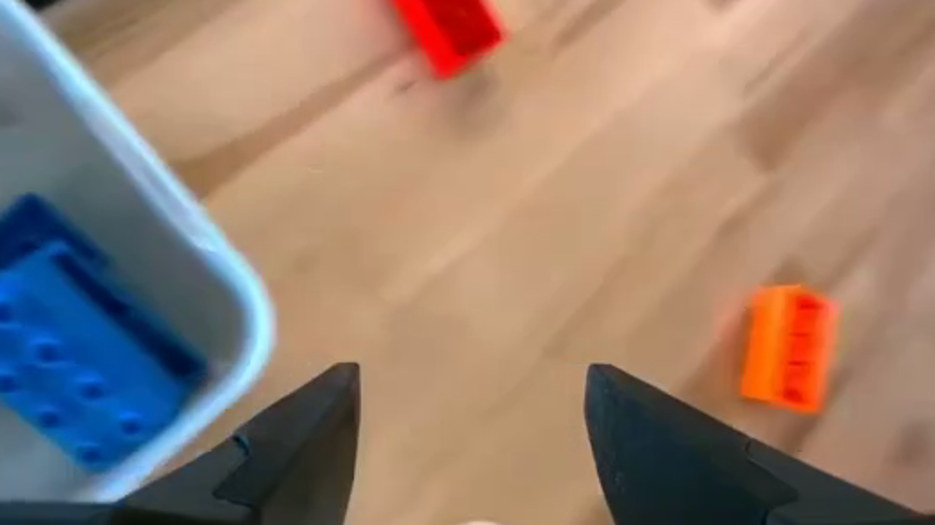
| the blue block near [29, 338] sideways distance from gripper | 130 mm left |
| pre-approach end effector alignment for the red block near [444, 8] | 4 mm left and 88 mm up |
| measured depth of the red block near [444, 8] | 265 mm |
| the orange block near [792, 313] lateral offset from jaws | 191 mm right |
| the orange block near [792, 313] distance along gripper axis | 200 mm |
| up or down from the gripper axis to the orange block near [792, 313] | down |
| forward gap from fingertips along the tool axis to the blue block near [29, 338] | 60 mm |
